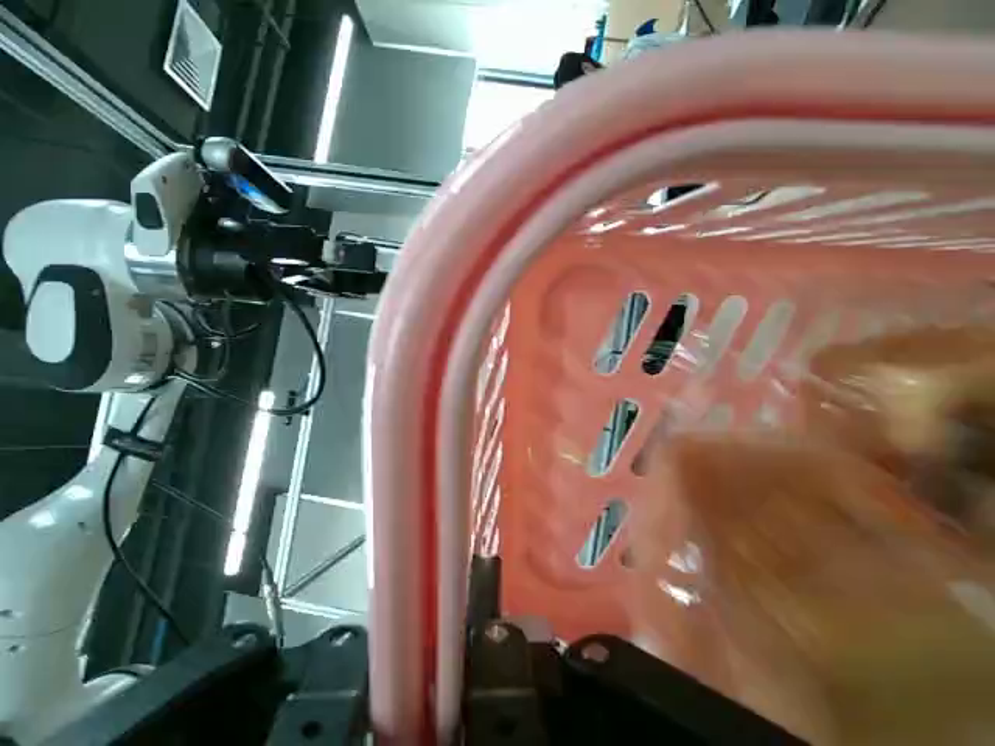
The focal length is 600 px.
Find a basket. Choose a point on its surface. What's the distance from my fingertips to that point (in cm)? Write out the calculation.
Where the fingertips would meet: pixel (466, 586), depth ≈ 15.6 cm
Basket: pixel (841, 156), depth ≈ 6.8 cm
Forward = object depth − fingertip depth = 6.8 − 15.6 = -8.8 cm
Right of the fingertips ≈ 4.8 cm
Down from the fingertips ≈ -8.0 cm
Distance = √(forward² + right² + down²) = √((-8.8)² + 4.8² + (-8.0)²) = 12.8 cm
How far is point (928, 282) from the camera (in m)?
0.207
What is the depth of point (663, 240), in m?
0.206
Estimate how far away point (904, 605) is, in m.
0.198
